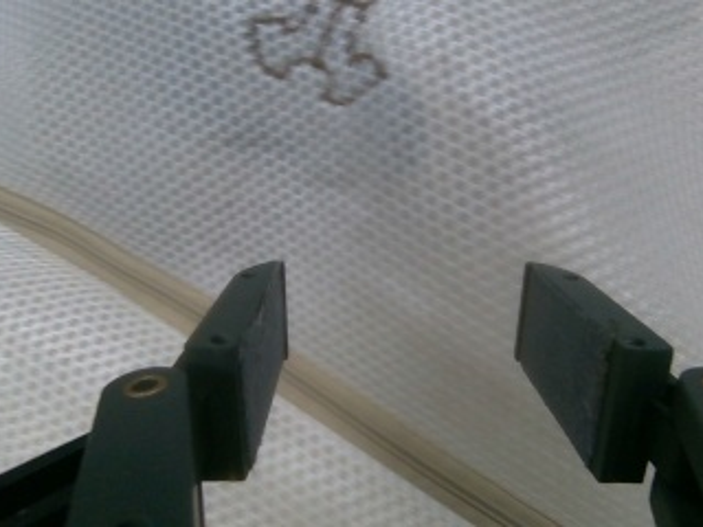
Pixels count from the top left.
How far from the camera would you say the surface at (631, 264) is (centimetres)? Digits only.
17.9

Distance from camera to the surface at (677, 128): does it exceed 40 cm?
No

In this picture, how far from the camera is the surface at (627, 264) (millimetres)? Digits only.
179

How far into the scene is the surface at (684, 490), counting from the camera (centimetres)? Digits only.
6.5

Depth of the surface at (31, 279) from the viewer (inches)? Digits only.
8.0

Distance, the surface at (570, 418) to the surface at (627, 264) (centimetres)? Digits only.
11.9

